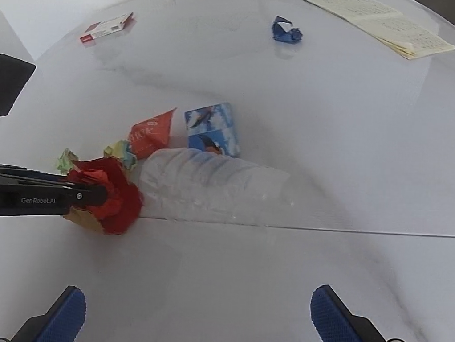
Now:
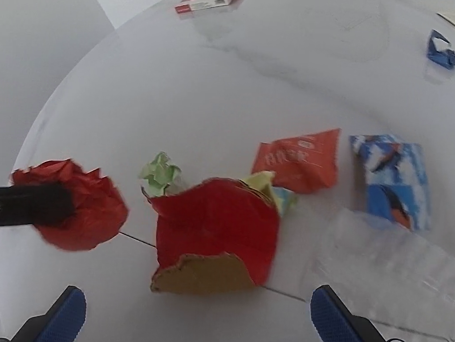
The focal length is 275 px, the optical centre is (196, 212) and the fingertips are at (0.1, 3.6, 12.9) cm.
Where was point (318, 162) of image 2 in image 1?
[159, 132]
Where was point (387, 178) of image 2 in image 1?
[202, 129]
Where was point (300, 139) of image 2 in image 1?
[149, 120]
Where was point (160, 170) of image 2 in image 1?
[65, 160]
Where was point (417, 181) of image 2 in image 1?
[225, 125]
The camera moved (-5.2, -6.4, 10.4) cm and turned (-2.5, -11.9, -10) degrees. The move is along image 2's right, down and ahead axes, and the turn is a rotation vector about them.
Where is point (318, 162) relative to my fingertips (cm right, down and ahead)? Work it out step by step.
Match in image 1: (159, 132)
Lens distortion: too large to triangulate
Estimated depth ≈ 17.9 cm
Right of the camera ≈ 8.6 cm
Down from the camera ≈ -3.5 cm
From the fingertips = (right, down, depth) - fingertips = (8.6, -3.5, 17.9) - (0.1, 3.6, 12.9) = (8.5, -7.1, 5.0) cm
If I closed now, would that point be between the fingertips? no
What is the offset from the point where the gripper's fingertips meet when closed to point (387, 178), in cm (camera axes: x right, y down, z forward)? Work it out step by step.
Match in image 1: (202, 129)
Lens distortion: too large to triangulate
Estimated depth ≈ 14.9 cm
Right of the camera ≈ 12.6 cm
Down from the camera ≈ -2.3 cm
From the fingertips = (right, down, depth) - fingertips = (12.6, -2.3, 14.9) - (0.1, 3.6, 12.9) = (12.5, -5.9, 2.0) cm
If I closed now, would that point be between the fingertips? no
